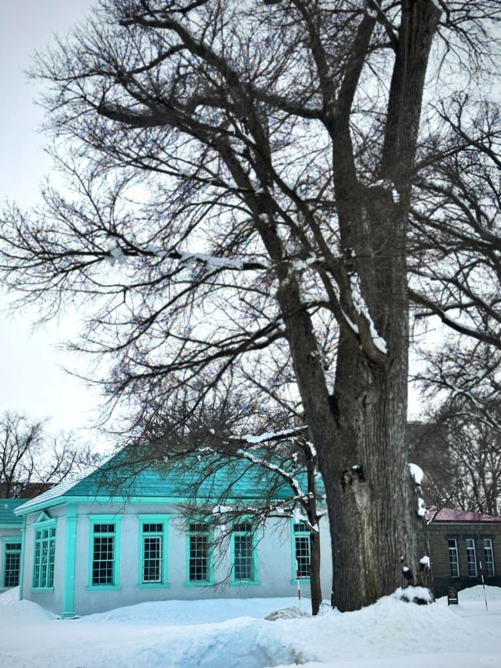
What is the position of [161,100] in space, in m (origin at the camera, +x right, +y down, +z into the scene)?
(-1.07, -2.81, 8.62)

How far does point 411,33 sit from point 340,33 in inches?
50.0

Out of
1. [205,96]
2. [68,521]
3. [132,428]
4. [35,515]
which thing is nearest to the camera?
[205,96]

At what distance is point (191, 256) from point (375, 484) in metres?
3.71

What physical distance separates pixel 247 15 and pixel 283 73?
1.84 m

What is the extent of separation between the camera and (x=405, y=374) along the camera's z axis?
388 inches

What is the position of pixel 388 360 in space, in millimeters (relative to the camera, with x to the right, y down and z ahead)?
(1838, 358, 9555)

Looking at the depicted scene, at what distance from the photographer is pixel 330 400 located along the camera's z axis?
9.60 meters

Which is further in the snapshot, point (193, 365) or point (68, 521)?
point (68, 521)

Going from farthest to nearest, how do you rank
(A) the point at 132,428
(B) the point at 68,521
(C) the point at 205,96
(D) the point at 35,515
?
1. (D) the point at 35,515
2. (B) the point at 68,521
3. (A) the point at 132,428
4. (C) the point at 205,96

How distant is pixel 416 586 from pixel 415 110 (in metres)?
6.57

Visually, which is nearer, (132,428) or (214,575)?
(132,428)

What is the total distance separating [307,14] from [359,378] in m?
4.78

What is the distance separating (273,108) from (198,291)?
2.74 m

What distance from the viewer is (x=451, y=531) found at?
3353 cm

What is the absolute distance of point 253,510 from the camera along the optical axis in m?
17.3

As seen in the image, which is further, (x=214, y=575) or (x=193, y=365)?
(x=214, y=575)

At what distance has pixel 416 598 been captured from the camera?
28.6 feet

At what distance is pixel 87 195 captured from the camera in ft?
30.9

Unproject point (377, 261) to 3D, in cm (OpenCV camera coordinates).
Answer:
(157, -89, 884)

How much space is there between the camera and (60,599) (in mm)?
22125

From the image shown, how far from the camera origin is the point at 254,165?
9102 millimetres

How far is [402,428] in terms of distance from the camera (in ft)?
31.6
